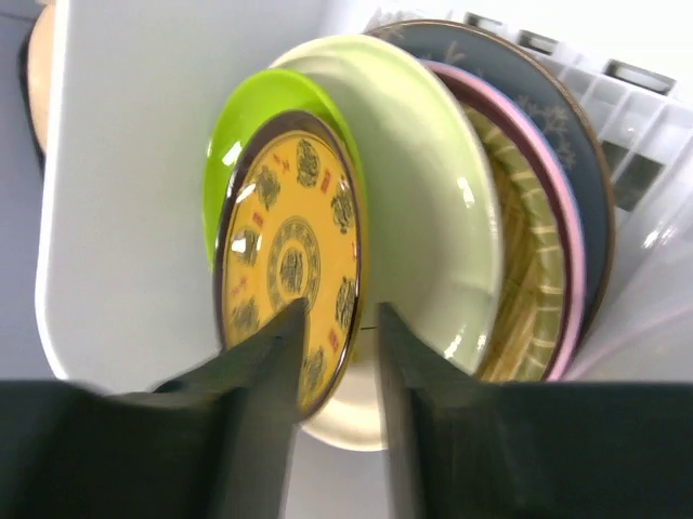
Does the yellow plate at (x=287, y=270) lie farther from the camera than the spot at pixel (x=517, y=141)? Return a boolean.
True

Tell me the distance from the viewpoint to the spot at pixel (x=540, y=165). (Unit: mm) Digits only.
161

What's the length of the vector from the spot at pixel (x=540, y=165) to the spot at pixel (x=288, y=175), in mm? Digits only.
114

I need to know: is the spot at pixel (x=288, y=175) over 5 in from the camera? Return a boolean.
True

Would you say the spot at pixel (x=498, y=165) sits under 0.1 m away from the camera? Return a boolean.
False

